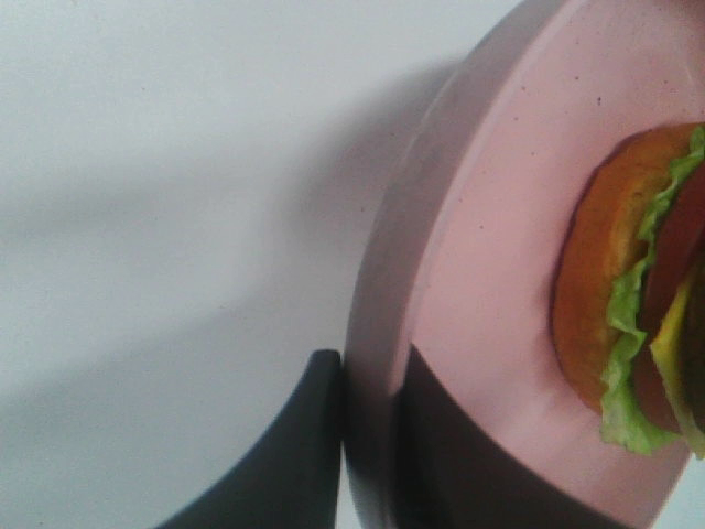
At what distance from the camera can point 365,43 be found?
0.213m

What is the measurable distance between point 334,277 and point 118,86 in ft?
0.358

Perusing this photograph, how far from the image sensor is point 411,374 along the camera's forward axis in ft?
0.309

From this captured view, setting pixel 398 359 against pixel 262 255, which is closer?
pixel 398 359

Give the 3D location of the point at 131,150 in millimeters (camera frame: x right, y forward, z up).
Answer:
(-71, 178, 30)

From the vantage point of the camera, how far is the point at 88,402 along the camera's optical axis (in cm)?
19.1

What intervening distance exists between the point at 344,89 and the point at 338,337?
0.346 feet

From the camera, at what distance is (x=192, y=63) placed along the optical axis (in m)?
0.182

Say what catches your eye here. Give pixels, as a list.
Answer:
- pink plate (485,255)

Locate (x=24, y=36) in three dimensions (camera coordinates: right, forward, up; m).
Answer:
(-0.092, 0.156, 0.059)

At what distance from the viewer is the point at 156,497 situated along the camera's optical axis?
214 millimetres

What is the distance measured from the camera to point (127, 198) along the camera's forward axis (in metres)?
0.181

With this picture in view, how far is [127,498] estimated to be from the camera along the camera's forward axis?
0.208m

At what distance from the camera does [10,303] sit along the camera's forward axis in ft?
0.560

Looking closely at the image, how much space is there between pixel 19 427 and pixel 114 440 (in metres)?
0.031

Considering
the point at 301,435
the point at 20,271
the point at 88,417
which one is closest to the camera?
the point at 301,435

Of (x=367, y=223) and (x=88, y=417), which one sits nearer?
(x=88, y=417)

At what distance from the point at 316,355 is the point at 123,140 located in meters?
0.108
